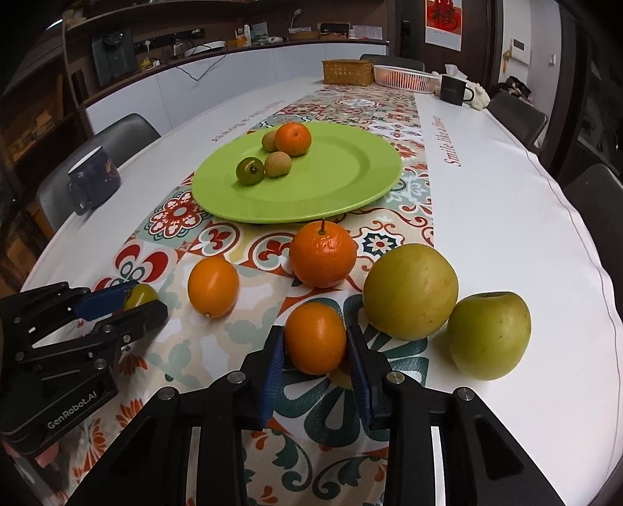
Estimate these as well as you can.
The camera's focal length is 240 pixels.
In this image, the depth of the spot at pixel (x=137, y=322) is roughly 109 mm.
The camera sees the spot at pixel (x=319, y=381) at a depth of 116 mm.
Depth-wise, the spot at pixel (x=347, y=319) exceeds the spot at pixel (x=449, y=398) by 69 mm.
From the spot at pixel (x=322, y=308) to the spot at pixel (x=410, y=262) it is 47 mm.
